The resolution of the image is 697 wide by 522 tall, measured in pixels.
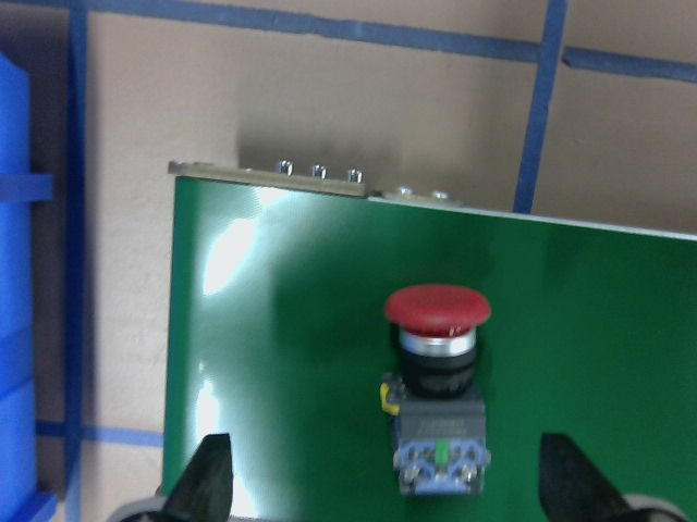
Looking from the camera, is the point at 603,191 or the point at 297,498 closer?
the point at 297,498

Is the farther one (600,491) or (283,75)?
(283,75)

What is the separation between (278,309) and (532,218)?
112mm

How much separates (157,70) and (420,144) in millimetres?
142

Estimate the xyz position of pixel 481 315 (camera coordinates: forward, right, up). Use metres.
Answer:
(0.207, 0.054, -0.022)

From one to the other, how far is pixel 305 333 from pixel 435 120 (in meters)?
0.133

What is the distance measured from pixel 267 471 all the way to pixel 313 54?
20.4 centimetres

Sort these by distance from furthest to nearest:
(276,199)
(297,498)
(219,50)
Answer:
(219,50)
(297,498)
(276,199)

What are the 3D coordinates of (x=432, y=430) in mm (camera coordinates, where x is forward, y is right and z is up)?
(208, 34, -69)

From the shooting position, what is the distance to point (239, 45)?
259 mm

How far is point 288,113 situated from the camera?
0.265 m

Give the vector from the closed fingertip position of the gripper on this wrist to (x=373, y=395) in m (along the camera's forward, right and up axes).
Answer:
(0.059, -0.003, 0.000)

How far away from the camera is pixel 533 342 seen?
21.5 centimetres

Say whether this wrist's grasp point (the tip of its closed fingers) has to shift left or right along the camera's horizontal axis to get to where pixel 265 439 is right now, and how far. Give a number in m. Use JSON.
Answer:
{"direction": "left", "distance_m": 0.050}

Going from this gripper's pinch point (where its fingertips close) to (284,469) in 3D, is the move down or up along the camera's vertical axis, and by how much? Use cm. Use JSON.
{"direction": "down", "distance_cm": 3.5}

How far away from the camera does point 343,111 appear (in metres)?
0.265

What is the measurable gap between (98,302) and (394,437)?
0.182 meters

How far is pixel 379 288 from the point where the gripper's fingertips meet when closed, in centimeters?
6.9

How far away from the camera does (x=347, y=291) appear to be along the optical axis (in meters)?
0.211

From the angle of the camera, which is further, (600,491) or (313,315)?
(313,315)

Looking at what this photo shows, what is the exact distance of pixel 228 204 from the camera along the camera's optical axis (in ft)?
0.671

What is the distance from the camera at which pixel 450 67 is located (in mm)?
261

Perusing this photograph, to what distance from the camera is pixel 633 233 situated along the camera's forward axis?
20.7 cm

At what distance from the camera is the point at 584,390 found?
0.218m

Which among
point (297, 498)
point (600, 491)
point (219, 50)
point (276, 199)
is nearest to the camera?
point (600, 491)

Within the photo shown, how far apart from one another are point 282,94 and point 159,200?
0.088 metres

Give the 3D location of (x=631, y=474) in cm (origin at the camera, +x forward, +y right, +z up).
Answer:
(22.5, 12.5, -9.5)
